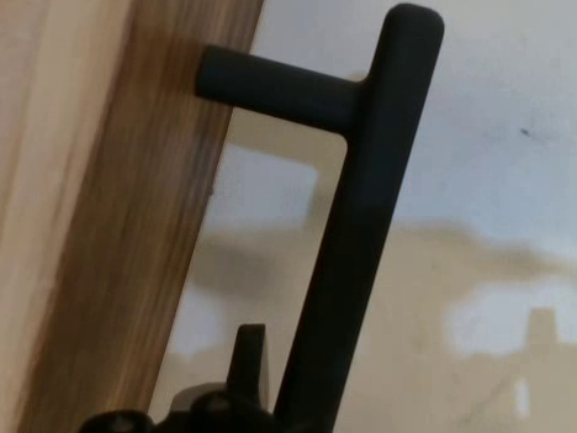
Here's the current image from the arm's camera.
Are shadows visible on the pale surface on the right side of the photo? Yes, shadows are visible.
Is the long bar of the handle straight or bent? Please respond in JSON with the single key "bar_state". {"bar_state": "straight"}
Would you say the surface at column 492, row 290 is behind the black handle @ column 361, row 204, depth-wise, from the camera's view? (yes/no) yes
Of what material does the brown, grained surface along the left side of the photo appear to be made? It appears to be wood.
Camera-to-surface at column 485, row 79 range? 24.4 centimetres from the camera.
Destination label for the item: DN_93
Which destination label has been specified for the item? The specified destination label is DN_93.
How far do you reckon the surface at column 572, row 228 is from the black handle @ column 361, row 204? The distance is about 10.2 centimetres.
